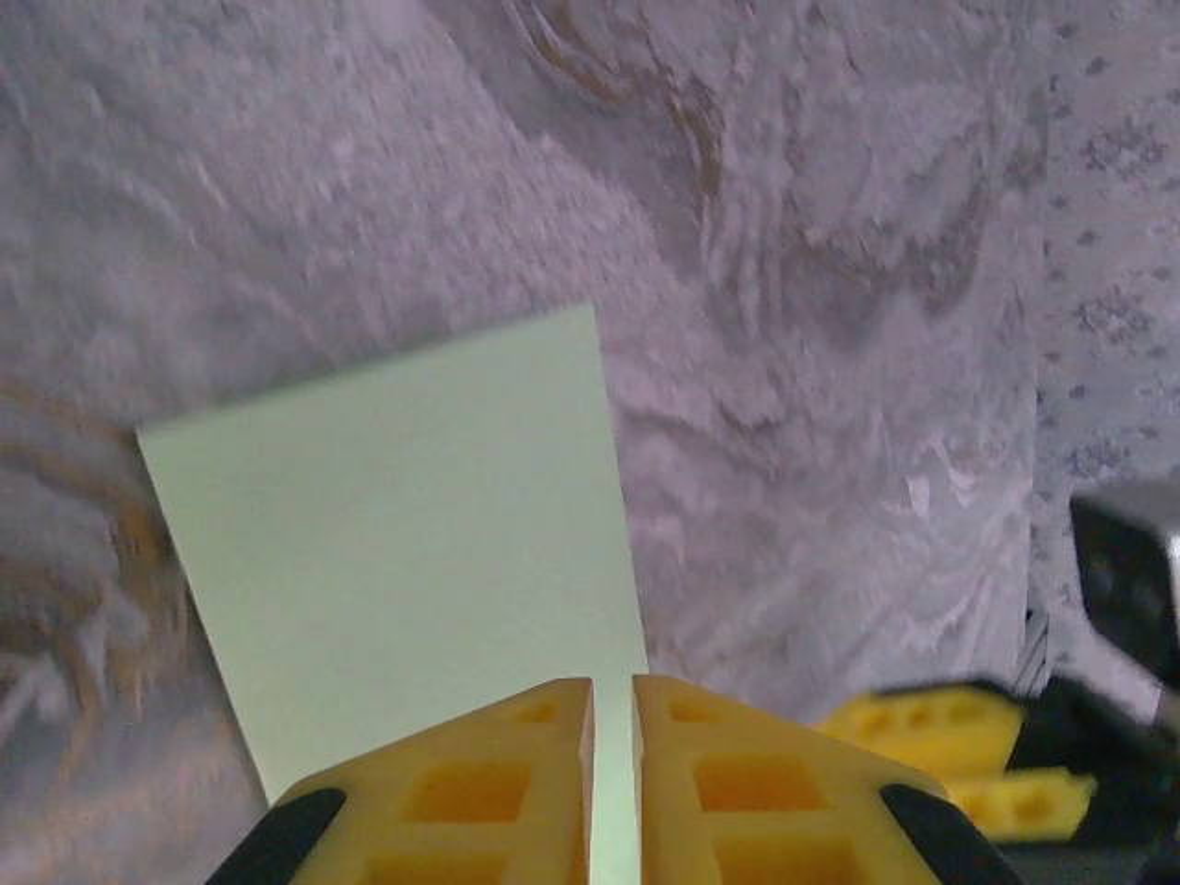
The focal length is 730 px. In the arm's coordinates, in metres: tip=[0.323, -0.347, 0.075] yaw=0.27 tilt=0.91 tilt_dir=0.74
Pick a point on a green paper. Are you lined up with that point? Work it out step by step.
Green paper: at (399, 530)
Spot straight below the gripper: (369, 619)
Gap right in the picture ≈ 0.005 m
Gap up in the picture ≈ 0.016 m
Picture right, in the arm's axes = (cos(yaw), sin(yaw)) = (cos(0.27), sin(0.27)) = (0.964, 0.267)
Picture up, in the arm's axes = (-sin(yaw), cos(yaw)) = (-0.267, 0.964)
Move = gap right * picture right + gap up * picture up = 0.005 * (0.964, 0.267) + 0.016 * (-0.267, 0.964) = (0.001, 0.017) m
Target = tip + move = (0.323, -0.347) + (0.001, 0.017) = (0.324, -0.330) m
Distance to move = sqrt(0.001^2 + 0.017^2) = 0.017 m
Lined up (within 0.02 m)? 0.017 < 0.02, so yes
